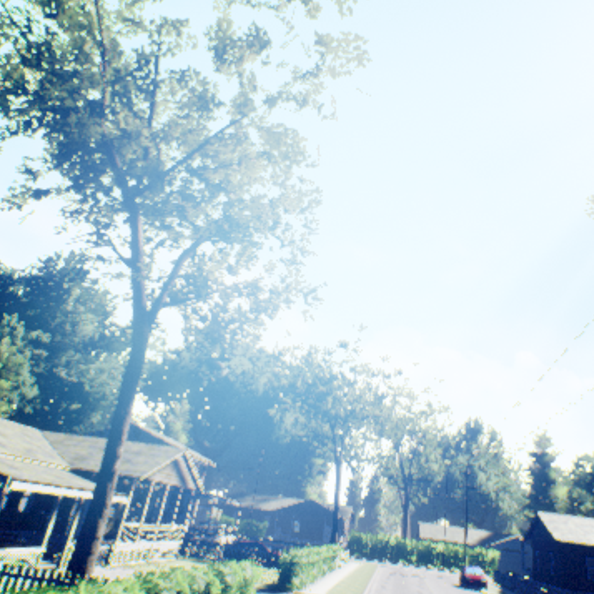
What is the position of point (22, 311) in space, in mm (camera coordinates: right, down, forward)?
(-32140, 1189, 69089)

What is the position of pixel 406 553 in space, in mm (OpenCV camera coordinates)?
(15495, 34237, 74593)

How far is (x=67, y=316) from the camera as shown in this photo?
72966 millimetres

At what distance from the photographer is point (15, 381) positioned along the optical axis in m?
61.3

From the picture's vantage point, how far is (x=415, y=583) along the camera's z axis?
148ft

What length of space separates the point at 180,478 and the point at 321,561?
11195 mm

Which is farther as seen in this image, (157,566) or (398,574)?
(398,574)

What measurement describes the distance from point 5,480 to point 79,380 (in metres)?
45.0

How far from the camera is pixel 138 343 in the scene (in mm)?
19367

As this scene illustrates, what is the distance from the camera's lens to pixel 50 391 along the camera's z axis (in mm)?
75702

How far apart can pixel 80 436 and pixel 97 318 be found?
33.0 metres

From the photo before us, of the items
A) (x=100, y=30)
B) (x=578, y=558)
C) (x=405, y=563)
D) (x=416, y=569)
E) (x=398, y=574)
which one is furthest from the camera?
(x=405, y=563)

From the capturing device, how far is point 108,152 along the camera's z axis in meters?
20.2

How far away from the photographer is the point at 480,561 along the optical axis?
72.3 metres

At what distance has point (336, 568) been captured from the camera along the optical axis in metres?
48.7

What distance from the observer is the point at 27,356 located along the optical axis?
6563cm

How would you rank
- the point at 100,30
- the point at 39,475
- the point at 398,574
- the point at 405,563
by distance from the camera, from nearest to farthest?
the point at 100,30
the point at 39,475
the point at 398,574
the point at 405,563

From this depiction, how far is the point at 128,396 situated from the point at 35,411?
50975 millimetres

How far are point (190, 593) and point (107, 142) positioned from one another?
14.9 metres

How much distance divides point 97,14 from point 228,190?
7138 millimetres

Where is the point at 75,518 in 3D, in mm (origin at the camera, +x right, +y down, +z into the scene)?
(-10445, 10514, 28793)
